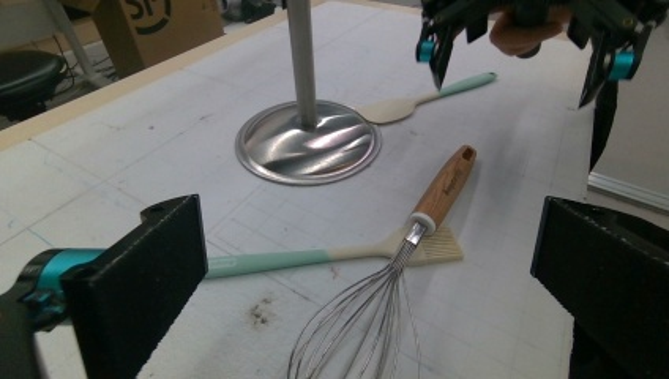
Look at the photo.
The depth at the mint-handled spatula near column 392, row 111 is 38.5cm.
The surface at column 510, row 103 is more remote from the camera than the surface at column 437, row 243 by 15.7cm.
The camera's distance to the surface at column 554, row 139 comes out to 34.9cm.
Between the surface at column 469, row 153 and the surface at column 183, row 340, the one lying at greater depth is the surface at column 469, row 153.
The surface at column 270, row 136 appears at a camera distance of 34.5cm.
The range from the camera to the surface at column 545, row 135 is 35.6cm.
The distance from the surface at column 270, row 136 to the mint-handled spatula near column 392, row 111 is 14.0cm.
